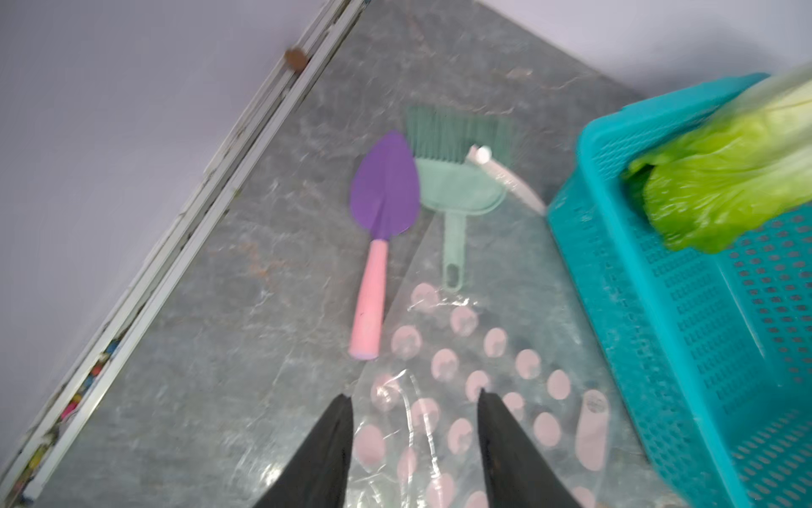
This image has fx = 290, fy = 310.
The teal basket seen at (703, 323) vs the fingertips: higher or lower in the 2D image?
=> Higher.
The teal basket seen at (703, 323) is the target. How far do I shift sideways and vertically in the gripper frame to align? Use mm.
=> 339 millimeters right / 130 millimeters down.
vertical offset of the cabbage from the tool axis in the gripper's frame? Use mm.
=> 27 millimeters up.
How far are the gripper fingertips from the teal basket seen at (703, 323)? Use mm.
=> 411 millimeters.
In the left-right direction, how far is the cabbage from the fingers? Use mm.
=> 287 millimeters right.
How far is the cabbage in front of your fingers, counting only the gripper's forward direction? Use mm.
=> 195 millimeters.
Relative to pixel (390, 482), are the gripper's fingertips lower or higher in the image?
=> Higher.
